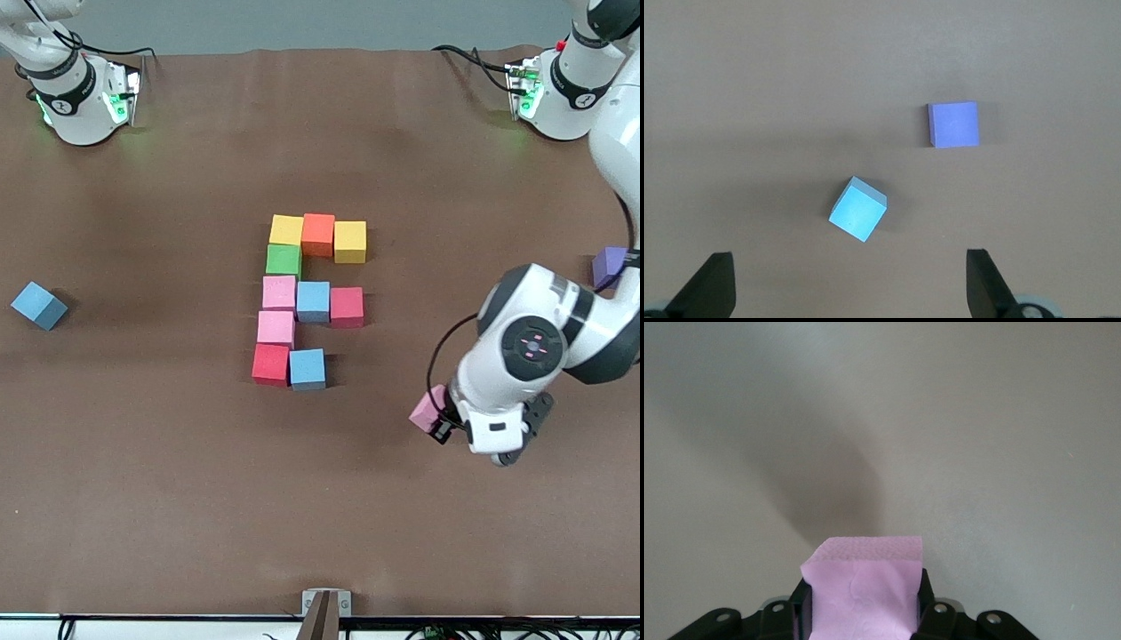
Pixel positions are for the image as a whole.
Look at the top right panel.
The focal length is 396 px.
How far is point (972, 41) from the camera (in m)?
0.585
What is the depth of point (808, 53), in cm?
58.9
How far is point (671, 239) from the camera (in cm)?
61.1
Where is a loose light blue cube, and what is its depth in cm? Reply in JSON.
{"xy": [856, 211], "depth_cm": 54.4}
